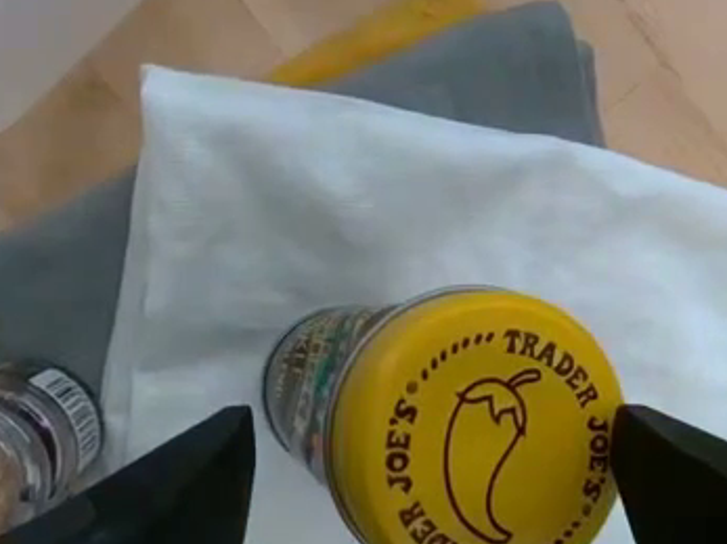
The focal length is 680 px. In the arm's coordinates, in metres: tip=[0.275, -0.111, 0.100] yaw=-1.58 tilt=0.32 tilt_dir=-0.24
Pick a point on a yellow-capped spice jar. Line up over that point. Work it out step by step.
Yellow-capped spice jar: pixel (489, 440)
Going straight down, the gripper lands at: (436, 442)
Error right in the image ~ 0.006 m
Error up in the image ~ 0.003 m
Image right, in the arm's axes = (cos(yaw), sin(yaw)) = (cos(-1.58), sin(-1.58)) = (-0.009, -1.000)
Image up, in the arm's axes = (-sin(yaw), cos(yaw)) = (1.000, -0.009)
Move = error right * image right + error up * image up = 0.006 * (-0.009, -1.000) + 0.003 * (1.000, -0.009) = (0.003, -0.006) m
Goal = tip + move = (0.275, -0.111) + (0.003, -0.006) = (0.278, -0.117) m
Length of the move = sqrt(0.003**2 + (-0.006)**2) = 0.007 m
Lined up to begin with (within 0.02 m)? 0.007 < 0.02, so yes
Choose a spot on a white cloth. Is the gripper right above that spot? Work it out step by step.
White cloth: pixel (329, 178)
Going straight down, the gripper lands at: (436, 442)
Error right in the image ~ -0.016 m
Error up in the image ~ 0.055 m
Image right, in the arm's axes = (cos(yaw), sin(yaw)) = (cos(-1.58), sin(-1.58)) = (-0.009, -1.000)
Image up, in the arm's axes = (-sin(yaw), cos(yaw)) = (1.000, -0.009)
Move = error right * image right + error up * image up = -0.016 * (-0.009, -1.000) + 0.055 * (1.000, -0.009) = (0.055, 0.016) m
Goal = tip + move = (0.275, -0.111) + (0.055, 0.016) = (0.330, -0.095) m
Length of the move = sqrt(0.055**2 + 0.016**2) = 0.057 m
Lined up (within 0.02 m)? 0.057 >= 0.02, so no
